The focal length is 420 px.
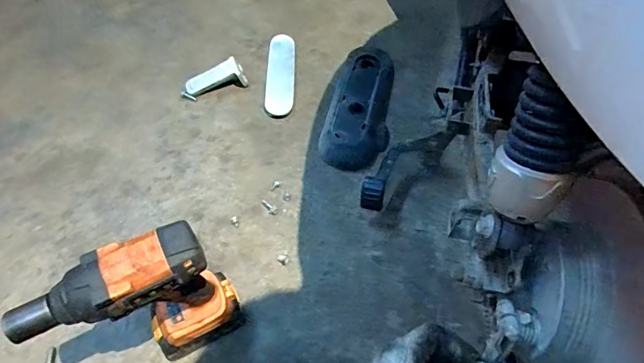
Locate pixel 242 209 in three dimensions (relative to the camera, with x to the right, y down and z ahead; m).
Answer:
(-0.129, 0.046, 0.678)

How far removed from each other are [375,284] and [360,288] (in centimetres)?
2.3

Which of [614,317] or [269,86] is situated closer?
[614,317]

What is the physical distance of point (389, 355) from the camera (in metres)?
0.355

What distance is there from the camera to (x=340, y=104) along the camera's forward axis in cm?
78.5

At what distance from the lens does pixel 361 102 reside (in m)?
0.782

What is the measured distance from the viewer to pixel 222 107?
801mm

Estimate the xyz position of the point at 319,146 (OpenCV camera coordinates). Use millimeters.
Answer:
(-5, -61, 745)

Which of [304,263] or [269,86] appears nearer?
[304,263]

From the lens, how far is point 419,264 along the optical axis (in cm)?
64.2

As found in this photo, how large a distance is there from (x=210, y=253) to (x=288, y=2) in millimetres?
674

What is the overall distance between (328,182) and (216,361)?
1.060 ft

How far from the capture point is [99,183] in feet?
2.316

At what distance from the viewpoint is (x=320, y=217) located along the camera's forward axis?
683 mm

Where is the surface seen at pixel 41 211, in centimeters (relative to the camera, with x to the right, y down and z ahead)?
(-44.5, 4.7, 66.5)

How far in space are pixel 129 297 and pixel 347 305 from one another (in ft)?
1.031

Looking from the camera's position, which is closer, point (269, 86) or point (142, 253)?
point (142, 253)

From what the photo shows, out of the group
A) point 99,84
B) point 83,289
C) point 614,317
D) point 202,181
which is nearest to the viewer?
point 614,317

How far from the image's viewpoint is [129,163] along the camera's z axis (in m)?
0.727

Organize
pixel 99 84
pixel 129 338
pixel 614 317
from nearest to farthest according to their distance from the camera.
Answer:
1. pixel 614 317
2. pixel 129 338
3. pixel 99 84

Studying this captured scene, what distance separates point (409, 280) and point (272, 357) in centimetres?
22.5

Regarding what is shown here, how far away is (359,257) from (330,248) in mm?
47

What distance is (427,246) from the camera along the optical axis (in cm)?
66.1
